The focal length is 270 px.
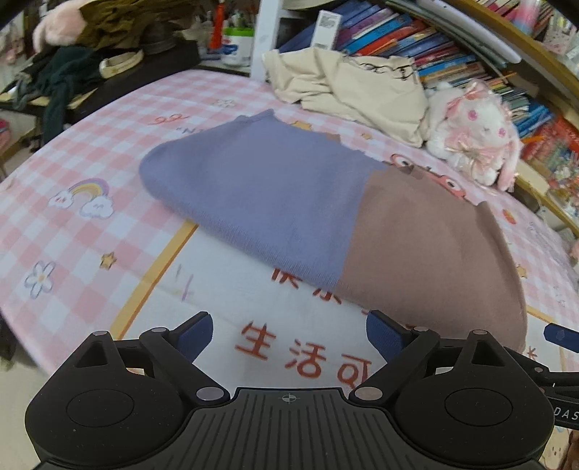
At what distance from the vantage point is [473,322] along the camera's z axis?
18.6 centimetres

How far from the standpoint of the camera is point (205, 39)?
54.6cm

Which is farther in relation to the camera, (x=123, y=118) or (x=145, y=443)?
(x=123, y=118)

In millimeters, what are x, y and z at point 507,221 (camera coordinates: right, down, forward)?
(381, -49, 359)

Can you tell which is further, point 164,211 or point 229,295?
point 164,211

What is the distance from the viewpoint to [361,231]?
0.740 feet

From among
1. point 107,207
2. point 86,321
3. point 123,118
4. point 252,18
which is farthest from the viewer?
point 252,18

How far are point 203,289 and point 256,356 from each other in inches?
2.51

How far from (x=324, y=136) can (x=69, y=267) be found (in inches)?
12.68

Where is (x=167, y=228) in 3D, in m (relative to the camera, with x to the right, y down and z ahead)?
(-0.109, -0.018, 0.221)

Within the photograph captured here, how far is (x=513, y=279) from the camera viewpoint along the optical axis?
209mm

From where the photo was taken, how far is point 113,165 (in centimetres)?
26.1

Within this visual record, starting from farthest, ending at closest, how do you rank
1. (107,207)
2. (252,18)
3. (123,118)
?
1. (252,18)
2. (123,118)
3. (107,207)

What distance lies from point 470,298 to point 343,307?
12.0cm

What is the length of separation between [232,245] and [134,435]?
0.620 feet

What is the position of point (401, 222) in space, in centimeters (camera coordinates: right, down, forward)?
(10.6, -2.5, 24.2)

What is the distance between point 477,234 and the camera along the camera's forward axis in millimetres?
261

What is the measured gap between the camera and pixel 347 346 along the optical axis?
187 millimetres

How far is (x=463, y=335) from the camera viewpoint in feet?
0.599

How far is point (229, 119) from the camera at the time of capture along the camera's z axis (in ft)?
1.182

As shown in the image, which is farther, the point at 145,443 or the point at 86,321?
the point at 86,321

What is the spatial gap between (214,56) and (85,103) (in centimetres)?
36.4

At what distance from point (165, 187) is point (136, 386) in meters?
0.180
